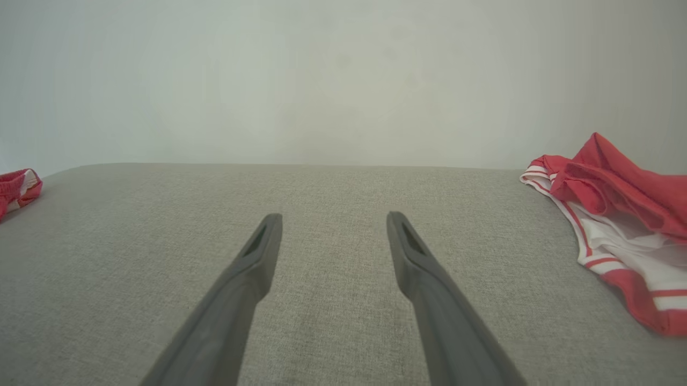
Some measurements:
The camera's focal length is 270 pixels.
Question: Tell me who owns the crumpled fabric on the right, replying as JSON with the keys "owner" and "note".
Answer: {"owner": null, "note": "The photo can't show who owns the fabric."}

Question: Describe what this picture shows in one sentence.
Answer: Two gripper fingers reach over a mostly empty grey surface, with crumpled red and white fabric on the right, a small piece of red fabric at the left edge, and a pale wall behind.

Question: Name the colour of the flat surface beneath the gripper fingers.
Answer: The surface is grey.

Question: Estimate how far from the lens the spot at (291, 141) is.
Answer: 541 mm.

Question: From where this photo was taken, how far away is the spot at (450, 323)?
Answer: About 66 mm.

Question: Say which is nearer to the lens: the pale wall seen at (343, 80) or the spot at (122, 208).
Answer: The spot at (122, 208) is in front.

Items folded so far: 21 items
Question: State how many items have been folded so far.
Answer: So far, 21 items have been folded.

